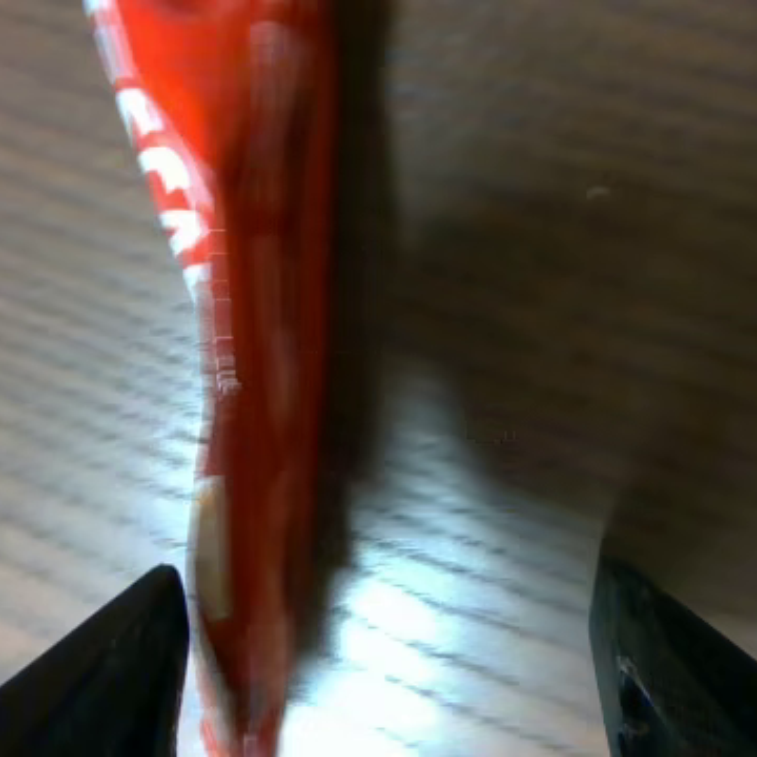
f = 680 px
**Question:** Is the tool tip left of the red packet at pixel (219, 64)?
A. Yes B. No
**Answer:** B

